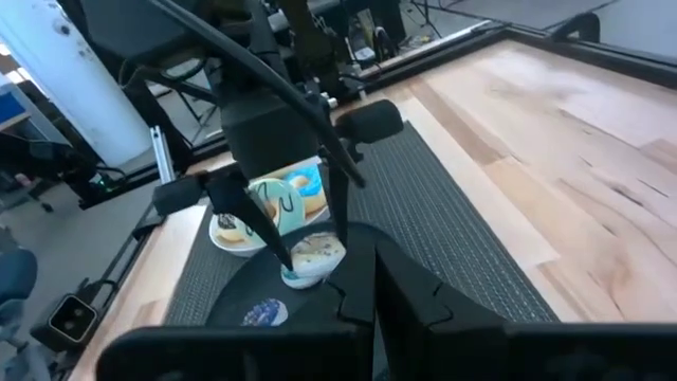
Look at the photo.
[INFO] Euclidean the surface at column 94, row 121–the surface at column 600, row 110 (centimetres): 384
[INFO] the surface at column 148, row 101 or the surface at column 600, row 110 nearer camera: surface at column 600, row 110
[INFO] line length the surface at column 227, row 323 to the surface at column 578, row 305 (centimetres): 29
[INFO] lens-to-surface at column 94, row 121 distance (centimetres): 318
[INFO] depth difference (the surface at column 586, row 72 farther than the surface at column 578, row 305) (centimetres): 24
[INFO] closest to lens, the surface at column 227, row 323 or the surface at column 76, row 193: surface at column 227, row 323
